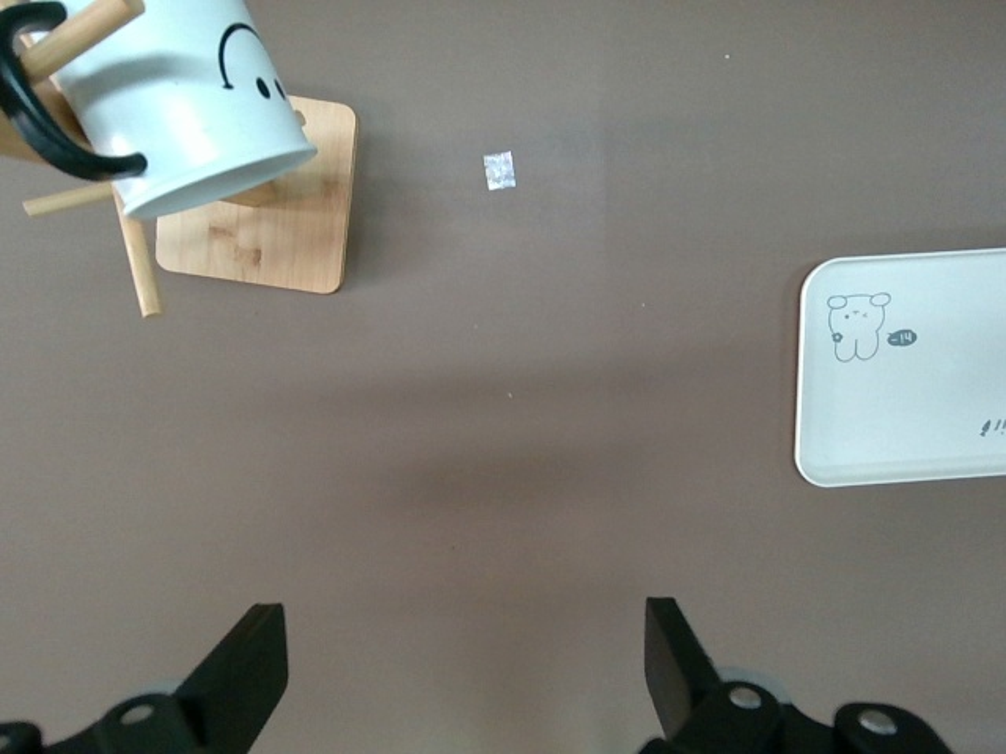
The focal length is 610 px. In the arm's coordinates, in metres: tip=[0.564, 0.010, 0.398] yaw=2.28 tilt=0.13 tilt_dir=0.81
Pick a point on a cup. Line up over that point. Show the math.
Cup: at (181, 102)
Spot straight below the gripper: (491, 356)
Error right in the image ≈ -0.120 m
Error up in the image ≈ 0.158 m
Image right, in the arm's axes = (cos(yaw), sin(yaw)) = (cos(2.28), sin(2.28)) = (-0.651, 0.759)
Image up, in the arm's axes = (-sin(yaw), cos(yaw)) = (-0.759, -0.651)
Move = error right × image right + error up × image up = -0.120 × (-0.651, 0.759) + 0.158 × (-0.759, -0.651) = (-0.042, -0.194) m
Target = tip + move = (0.564, 0.010) + (-0.042, -0.194) = (0.522, -0.184) m
Distance to move = √((-0.042)² + (-0.194)²) = 0.198 m
Lined up before the move (within 0.02 m)? 0.198 ≥ 0.02, so no
